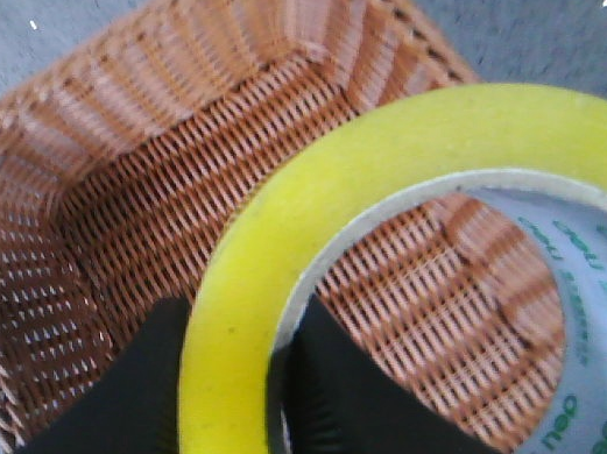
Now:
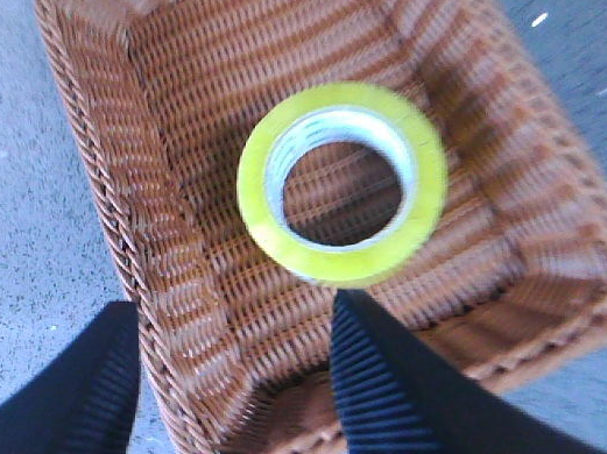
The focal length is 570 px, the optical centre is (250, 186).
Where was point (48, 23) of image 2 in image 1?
out of view
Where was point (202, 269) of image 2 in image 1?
out of view
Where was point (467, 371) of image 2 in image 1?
out of view
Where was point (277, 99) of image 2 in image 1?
hidden
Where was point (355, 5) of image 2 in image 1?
hidden
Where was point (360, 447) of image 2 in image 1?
on the gripper
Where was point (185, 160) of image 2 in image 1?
hidden
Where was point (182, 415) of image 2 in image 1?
out of view
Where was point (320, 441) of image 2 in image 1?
out of view
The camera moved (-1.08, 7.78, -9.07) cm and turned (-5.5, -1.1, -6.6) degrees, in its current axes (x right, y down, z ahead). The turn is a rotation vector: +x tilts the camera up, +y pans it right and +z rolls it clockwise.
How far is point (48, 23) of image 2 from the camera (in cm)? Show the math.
In image 1: out of view, so can't triangulate
Estimated depth ≈ 36.6 cm
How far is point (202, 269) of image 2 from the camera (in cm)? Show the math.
In image 1: out of view, so can't triangulate
Estimated depth ≈ 35.9 cm
